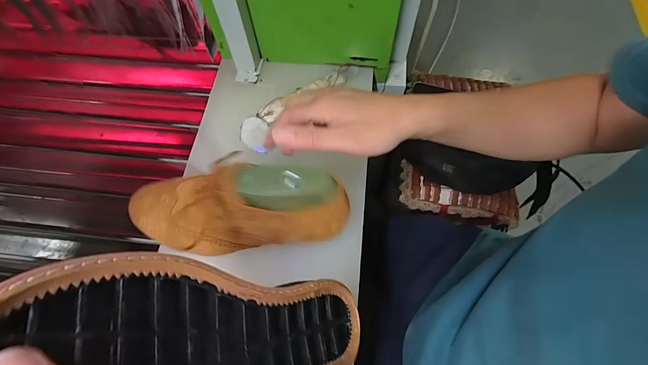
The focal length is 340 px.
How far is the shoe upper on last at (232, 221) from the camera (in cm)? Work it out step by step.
Opposite edges: (133, 223), (347, 192)
Real size ~ 22.5 cm
Size in pixels = sqrt((347 - 133)**2 + (223 - 192)**2) = 216 px
Distance = focal length * real size / size in pixels = 340 * 22.5 / 216 = 35.4 cm
